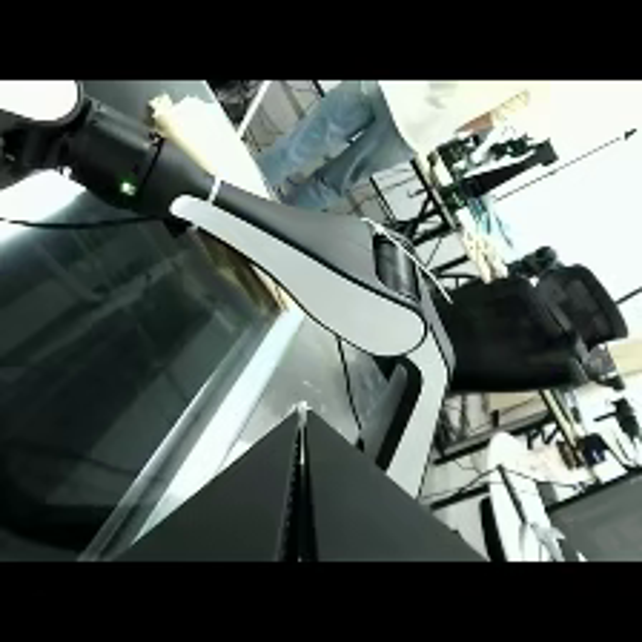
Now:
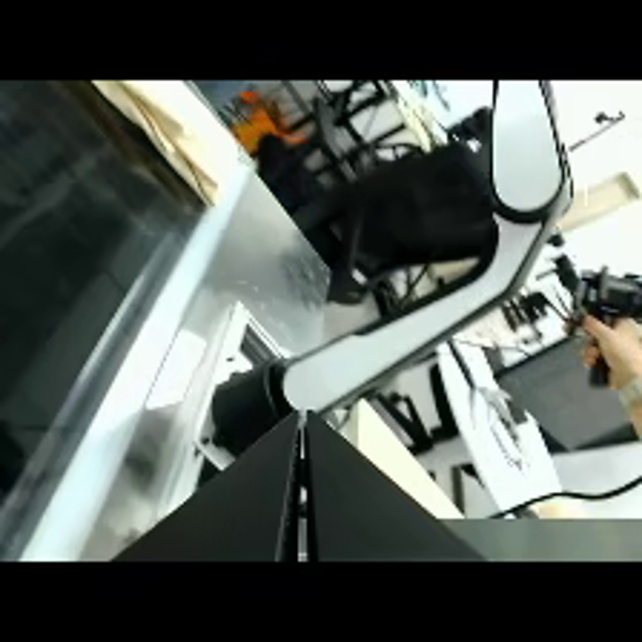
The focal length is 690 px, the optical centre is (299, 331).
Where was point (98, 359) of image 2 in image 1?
[174, 433]
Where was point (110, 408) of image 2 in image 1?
[179, 478]
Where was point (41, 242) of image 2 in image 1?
[139, 323]
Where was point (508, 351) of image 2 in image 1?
[561, 487]
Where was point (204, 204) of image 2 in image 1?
[279, 308]
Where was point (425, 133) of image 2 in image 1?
[487, 265]
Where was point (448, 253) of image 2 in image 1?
[502, 385]
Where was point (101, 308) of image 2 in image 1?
[182, 387]
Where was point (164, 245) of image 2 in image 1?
[241, 340]
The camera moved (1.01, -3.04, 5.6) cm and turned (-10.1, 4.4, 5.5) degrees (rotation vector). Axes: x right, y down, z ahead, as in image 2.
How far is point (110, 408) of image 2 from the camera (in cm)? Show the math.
Match in image 1: (179, 478)
Lens distortion: small
With the camera's turn undone = (179, 478) rotated by (10.1, -4.4, -5.5) degrees = (136, 369)
Parallax in y = 369 − 408 = -39 px
Pixels from centre = 369 − 331 = 38 px
Depth = (focal length × move down − pixels from centre × move ahead) / parallax = (690 × (-3.04) − 38 × 5.6) / (-39) = (-2097.6 − 212.8) / (-39) = -2310.4 / (-39) = 59.2 cm
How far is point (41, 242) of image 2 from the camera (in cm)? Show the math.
Match in image 1: (139, 323)
Lens distortion: small
With the camera's turn undone = (139, 323) rotated by (10.1, -4.4, -5.5) degrees = (73, 217)
Parallax in x = 73 − 41 = 32 px
Pixels from centre = 73 − 299 = -226 px
Depth = (focal length × move right − pixels from centre × move ahead) / parallax = (690 × 1.01 − (-226) × 5.6) / 32 = (696.9 − (-1265.6)) / 32 = 1962.5 / 32 = 61.3 cm
